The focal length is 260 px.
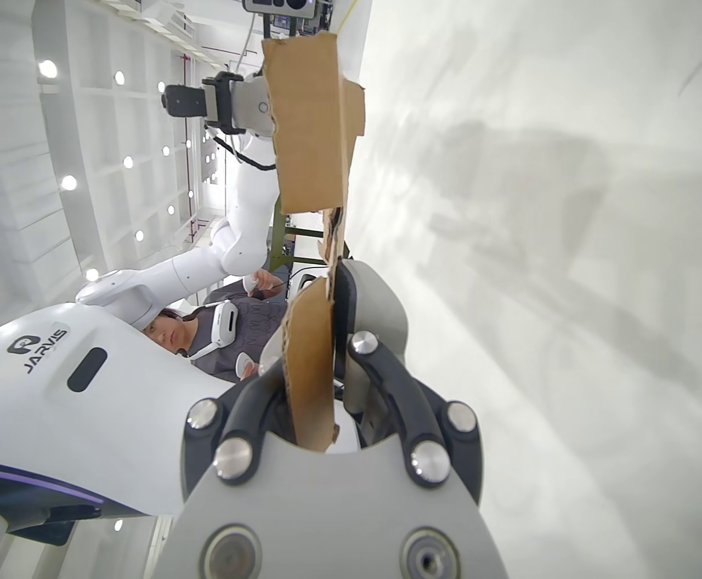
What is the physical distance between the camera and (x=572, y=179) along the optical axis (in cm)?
14.1

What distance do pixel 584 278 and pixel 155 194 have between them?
6985 mm

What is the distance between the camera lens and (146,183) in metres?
5.09

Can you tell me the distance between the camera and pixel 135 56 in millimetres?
4230

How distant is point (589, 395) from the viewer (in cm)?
12.5

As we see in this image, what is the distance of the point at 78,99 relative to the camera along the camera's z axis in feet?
11.14

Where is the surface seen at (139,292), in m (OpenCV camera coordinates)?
(-0.422, 0.032, 0.514)

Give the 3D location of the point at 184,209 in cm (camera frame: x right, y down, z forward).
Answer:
(-394.9, -164.7, 622.9)

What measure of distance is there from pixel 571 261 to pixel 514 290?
0.04 meters

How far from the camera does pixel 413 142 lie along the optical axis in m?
0.33

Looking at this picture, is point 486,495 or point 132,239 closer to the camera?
point 486,495

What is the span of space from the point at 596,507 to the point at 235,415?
7.10 inches

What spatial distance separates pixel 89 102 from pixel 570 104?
5.94 metres

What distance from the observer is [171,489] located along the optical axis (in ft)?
1.09

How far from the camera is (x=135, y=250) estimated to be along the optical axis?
5.00 meters

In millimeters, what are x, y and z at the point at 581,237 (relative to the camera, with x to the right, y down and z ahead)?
(129, -21, 135)

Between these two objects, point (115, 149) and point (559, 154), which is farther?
point (115, 149)

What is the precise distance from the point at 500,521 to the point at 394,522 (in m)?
0.20

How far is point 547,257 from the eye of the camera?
0.15m

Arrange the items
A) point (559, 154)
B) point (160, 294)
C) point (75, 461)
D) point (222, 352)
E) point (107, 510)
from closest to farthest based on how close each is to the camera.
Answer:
1. point (559, 154)
2. point (75, 461)
3. point (107, 510)
4. point (160, 294)
5. point (222, 352)

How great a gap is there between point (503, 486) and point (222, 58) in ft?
24.50

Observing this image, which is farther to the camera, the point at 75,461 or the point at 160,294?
the point at 160,294

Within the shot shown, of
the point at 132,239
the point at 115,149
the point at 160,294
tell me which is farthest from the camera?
the point at 132,239
